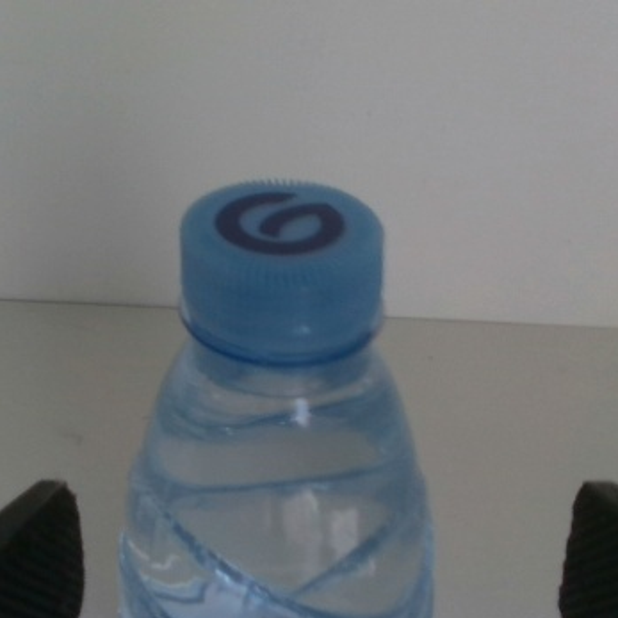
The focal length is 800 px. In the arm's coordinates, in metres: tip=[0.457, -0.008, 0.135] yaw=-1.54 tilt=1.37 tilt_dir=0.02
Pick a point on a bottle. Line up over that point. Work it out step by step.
Bottle: at (325, 567)
Going straight down, the gripper lands: below the image
Offset right in the image ≈ 0.012 m
Offset up in the image ≈ 0.100 m
Image right, in the arm's axes = (cos(yaw), sin(yaw)) = (cos(-1.54), sin(-1.54)) = (0.031, -1.000)
Image up, in the arm's axes = (-sin(yaw), cos(yaw)) = (1.000, 0.031)
Move = offset right × image right + offset up × image up = 0.012 × (0.031, -1.000) + 0.100 × (1.000, 0.031) = (0.100, -0.009) m
Goal = tip + move = (0.457, -0.008) + (0.100, -0.009) = (0.557, -0.017) m
Distance to move = √(0.100² + (-0.009)²) = 0.100 m
Lined up before the move (within 0.02 m)? 0.100 ≥ 0.02, so no
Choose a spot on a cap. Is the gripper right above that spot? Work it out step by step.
Cap: at (280, 239)
Going straight down, the gripper lands: below the image
Offset right in the image ≈ -0.006 m
Offset up in the image ≈ 0.249 m
Image right, in the arm's axes = (cos(yaw), sin(yaw)) = (cos(-1.54), sin(-1.54)) = (0.031, -1.000)
Image up, in the arm's axes = (-sin(yaw), cos(yaw)) = (1.000, 0.031)
Move = offset right × image right + offset up × image up = -0.006 × (0.031, -1.000) + 0.249 × (1.000, 0.031) = (0.249, 0.014) m
Goal = tip + move = (0.457, -0.008) + (0.249, 0.014) = (0.706, 0.006) m
Distance to move = √(0.249² + 0.014²) = 0.249 m
Lined up (within 0.02 m)? 0.249 ≥ 0.02, so no
